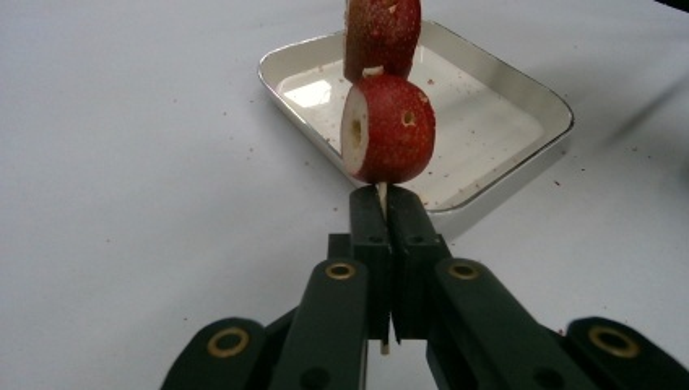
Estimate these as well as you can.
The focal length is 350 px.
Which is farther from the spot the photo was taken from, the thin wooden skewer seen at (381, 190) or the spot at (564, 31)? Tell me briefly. I think the spot at (564, 31).
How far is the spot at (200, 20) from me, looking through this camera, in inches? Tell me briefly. Estimated at 10.7 inches.
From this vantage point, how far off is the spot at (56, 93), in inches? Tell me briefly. Estimated at 8.0 inches.
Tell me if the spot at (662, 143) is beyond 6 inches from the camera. yes
